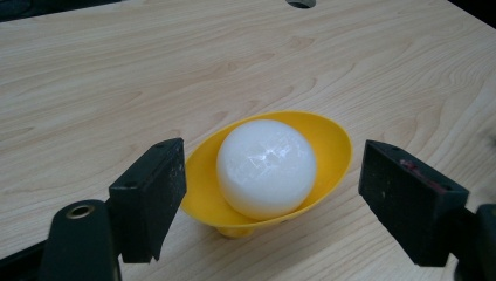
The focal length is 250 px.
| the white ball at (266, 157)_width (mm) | 62 |
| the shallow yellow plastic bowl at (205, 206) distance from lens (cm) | 17 |
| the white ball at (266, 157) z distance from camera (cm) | 16 |
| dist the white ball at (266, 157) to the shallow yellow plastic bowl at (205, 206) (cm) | 5 |
